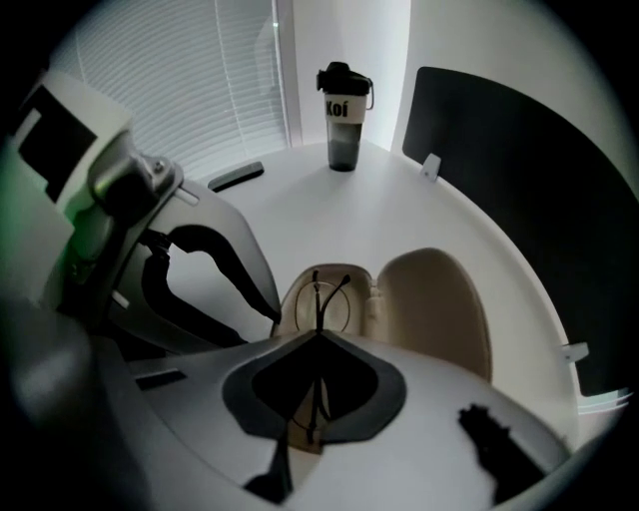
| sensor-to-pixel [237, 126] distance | 14.1 inches |
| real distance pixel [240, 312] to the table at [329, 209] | 7.9 inches |
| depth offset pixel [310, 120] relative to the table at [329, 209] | 6.5 inches |
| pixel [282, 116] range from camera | 15.4 inches |
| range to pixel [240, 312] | 6.2 inches |
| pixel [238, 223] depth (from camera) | 3.6 inches |
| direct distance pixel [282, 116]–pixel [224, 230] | 21.4 inches |
